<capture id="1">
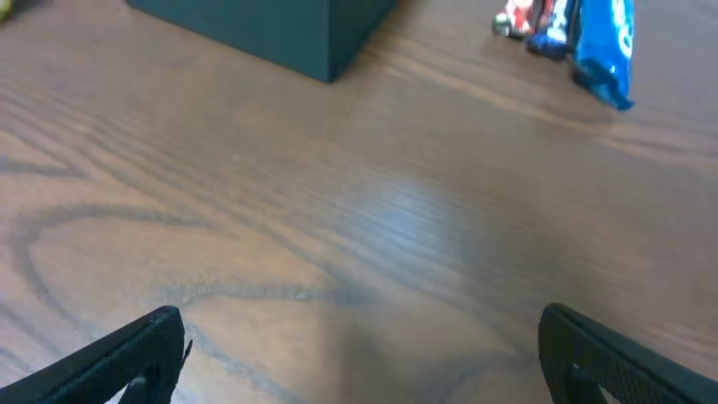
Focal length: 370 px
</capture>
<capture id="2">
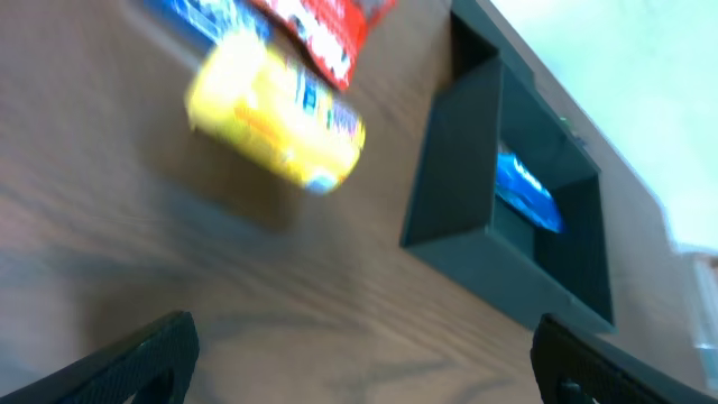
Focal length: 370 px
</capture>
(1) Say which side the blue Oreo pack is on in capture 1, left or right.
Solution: right
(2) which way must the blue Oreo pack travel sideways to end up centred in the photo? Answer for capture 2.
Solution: left
